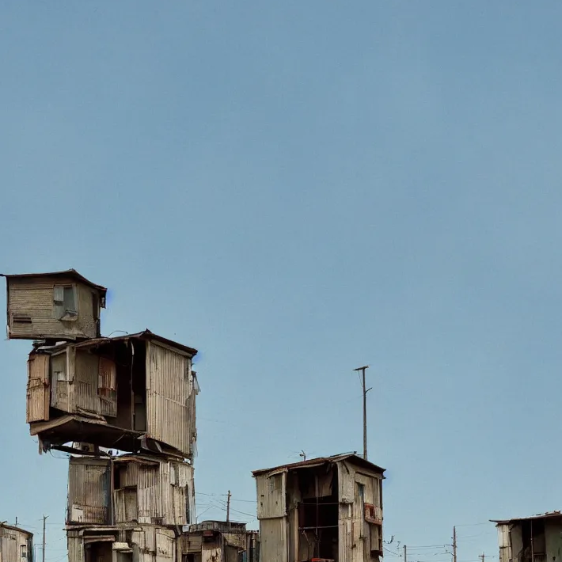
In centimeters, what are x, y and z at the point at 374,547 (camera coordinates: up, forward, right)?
(-953, 3373, 335)

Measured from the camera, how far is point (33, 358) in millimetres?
42942

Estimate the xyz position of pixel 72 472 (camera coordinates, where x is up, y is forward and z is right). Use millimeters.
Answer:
(-8803, 43105, -9558)

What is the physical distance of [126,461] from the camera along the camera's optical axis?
43.3 metres

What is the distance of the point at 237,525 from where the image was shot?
54.4m

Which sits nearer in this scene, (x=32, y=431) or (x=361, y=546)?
(x=361, y=546)

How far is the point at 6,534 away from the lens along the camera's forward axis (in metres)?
51.3

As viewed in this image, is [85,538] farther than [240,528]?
No

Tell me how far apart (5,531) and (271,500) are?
23.6 m

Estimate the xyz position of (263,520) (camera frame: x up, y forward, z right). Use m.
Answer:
(-8.59, 33.79, -0.64)

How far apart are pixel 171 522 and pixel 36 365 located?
9.66 meters

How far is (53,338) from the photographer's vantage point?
42.8 metres

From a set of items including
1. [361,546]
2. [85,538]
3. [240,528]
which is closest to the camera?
[361,546]

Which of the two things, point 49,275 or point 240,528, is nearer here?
point 49,275

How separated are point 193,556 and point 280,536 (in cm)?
1482

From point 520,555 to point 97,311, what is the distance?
79.7 ft

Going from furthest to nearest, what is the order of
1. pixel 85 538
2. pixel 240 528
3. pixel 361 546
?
pixel 240 528 > pixel 85 538 > pixel 361 546

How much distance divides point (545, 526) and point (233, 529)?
15890mm

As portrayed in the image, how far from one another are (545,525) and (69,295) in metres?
25.6

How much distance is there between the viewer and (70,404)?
4181cm

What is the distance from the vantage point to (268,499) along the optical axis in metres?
33.8

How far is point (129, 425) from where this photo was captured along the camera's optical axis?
45.1 metres

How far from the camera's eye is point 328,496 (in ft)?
111
